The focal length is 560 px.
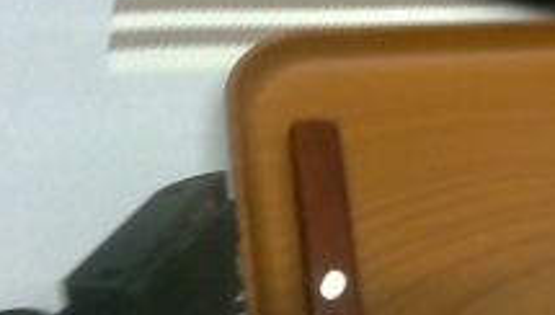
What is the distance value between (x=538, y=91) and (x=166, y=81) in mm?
139

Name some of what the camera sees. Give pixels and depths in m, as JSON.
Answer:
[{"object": "brown riveted handle", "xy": [326, 256], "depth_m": 0.149}]

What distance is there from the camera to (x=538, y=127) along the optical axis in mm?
193

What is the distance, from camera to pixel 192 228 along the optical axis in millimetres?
84

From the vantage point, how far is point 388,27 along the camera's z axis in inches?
8.37

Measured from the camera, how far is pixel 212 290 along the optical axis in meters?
0.09

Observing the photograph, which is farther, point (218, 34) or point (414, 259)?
point (218, 34)

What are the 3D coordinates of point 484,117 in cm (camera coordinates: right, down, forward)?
(7.5, -1.5, 19.6)

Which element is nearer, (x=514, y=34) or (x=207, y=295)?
(x=207, y=295)

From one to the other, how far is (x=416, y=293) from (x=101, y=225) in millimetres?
94

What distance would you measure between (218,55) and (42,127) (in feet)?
0.21

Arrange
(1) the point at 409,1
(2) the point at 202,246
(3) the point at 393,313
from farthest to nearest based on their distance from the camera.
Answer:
1. (1) the point at 409,1
2. (3) the point at 393,313
3. (2) the point at 202,246

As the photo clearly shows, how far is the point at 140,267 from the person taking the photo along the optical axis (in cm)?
7.2

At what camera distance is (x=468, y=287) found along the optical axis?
153mm

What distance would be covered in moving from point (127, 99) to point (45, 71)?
0.03 m

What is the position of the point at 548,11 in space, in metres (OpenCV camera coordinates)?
(0.123, -0.067, 0.242)

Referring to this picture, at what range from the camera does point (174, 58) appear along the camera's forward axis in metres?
0.22

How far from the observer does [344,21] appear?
0.776ft
